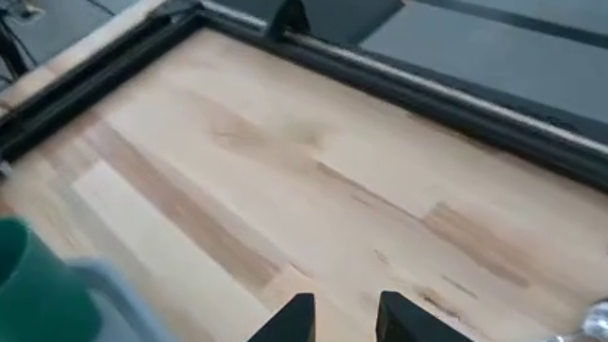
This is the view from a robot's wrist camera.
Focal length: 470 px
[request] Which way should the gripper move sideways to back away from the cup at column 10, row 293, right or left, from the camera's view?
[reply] right
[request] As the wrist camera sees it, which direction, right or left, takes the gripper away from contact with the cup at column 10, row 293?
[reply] right
